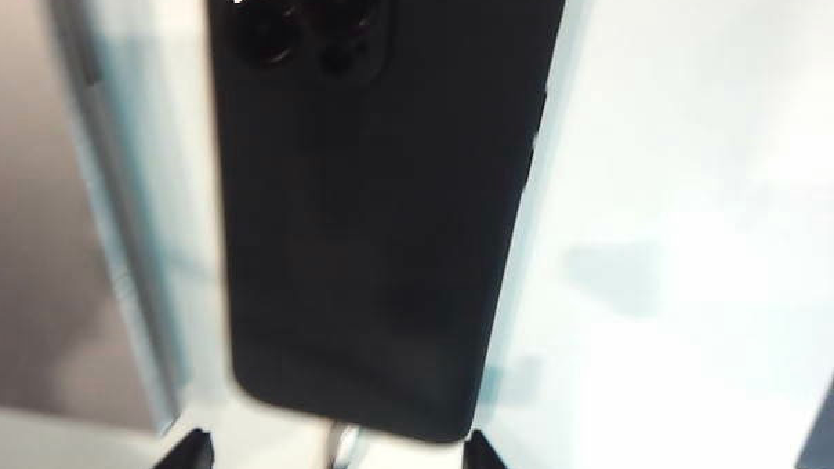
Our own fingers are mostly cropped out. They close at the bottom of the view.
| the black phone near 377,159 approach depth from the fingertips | 7 centimetres. |
